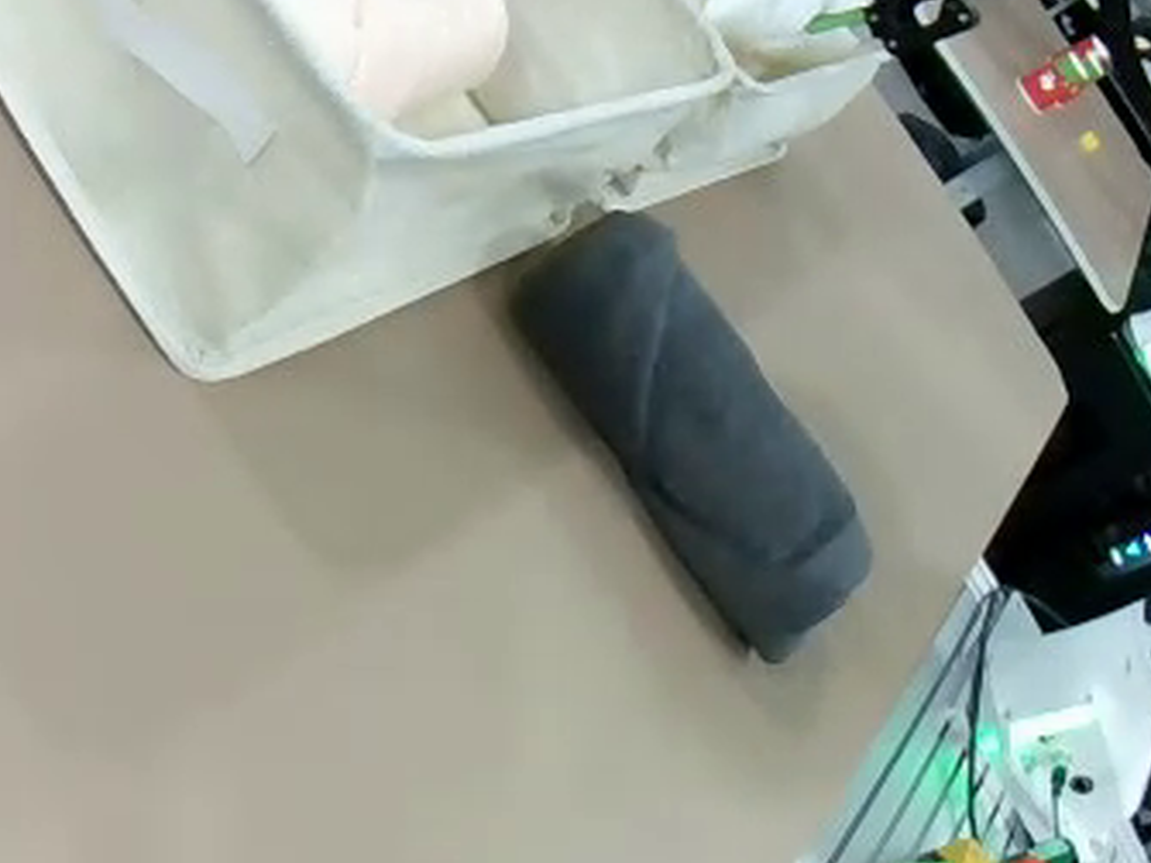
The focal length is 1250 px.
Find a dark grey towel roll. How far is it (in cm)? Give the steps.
Position in the image: (747, 500)
Edge pixels: (570, 246), (827, 616)
Apparent size = sqrt((827 - 570)^2 + (616 - 246)^2) = 450 px
True size ≈ 20.5 cm
Distance from the camera = focal length * true size / apparent size = 1250 * 20.5 / 450 = 56.9 cm
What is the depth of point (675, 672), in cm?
55.8
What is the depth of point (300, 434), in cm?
47.1
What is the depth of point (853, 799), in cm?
87.7
